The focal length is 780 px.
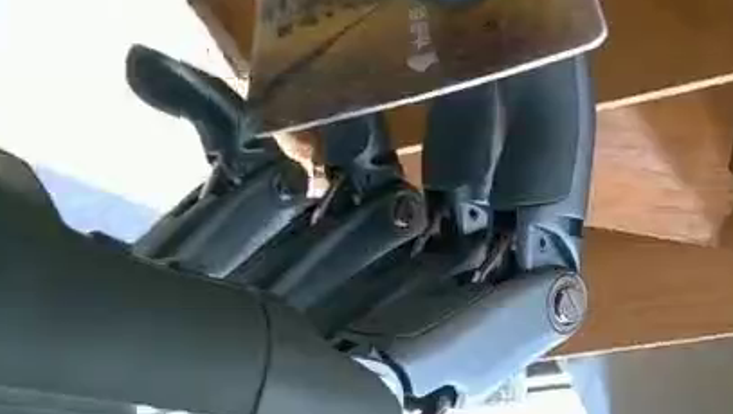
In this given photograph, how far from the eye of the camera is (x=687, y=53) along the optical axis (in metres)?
0.153

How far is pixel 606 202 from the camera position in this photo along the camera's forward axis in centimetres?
20.2

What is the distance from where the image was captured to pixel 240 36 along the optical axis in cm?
15.3

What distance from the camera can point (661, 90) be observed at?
0.153m

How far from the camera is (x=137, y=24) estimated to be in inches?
12.47

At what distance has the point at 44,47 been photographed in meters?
0.332

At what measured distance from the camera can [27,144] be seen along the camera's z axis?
428 millimetres
